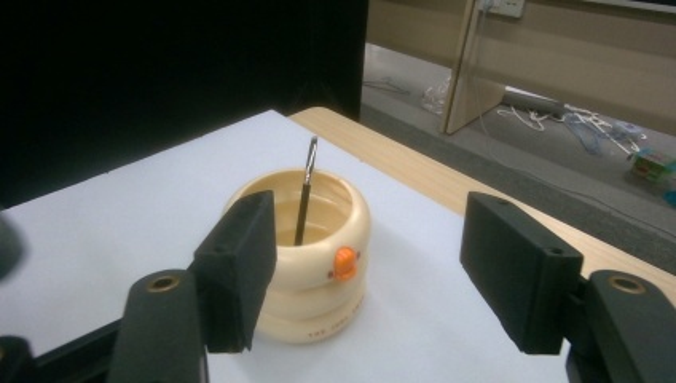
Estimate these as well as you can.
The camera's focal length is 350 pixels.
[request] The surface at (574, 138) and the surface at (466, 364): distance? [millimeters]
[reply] 2051mm.
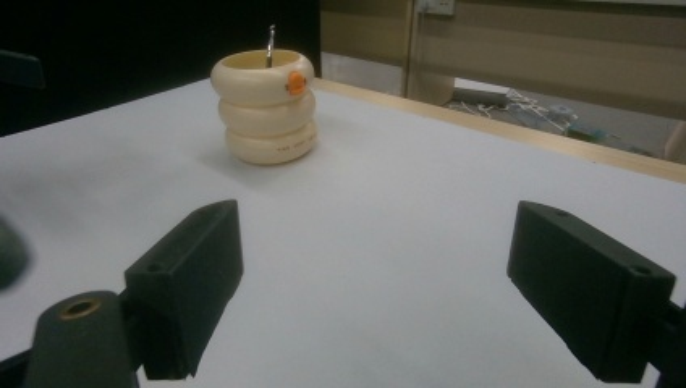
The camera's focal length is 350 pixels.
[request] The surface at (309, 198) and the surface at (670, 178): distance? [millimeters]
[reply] 369mm.
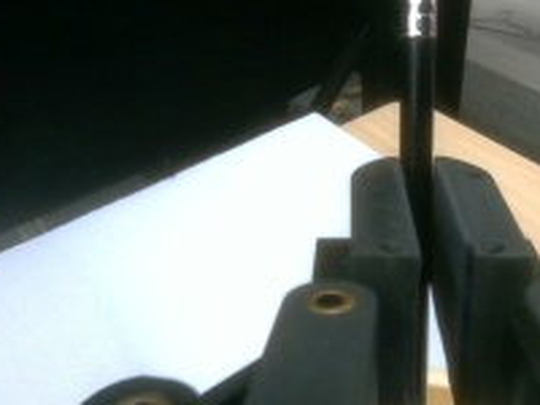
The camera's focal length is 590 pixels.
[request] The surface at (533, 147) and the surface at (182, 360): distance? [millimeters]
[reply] 1590mm.
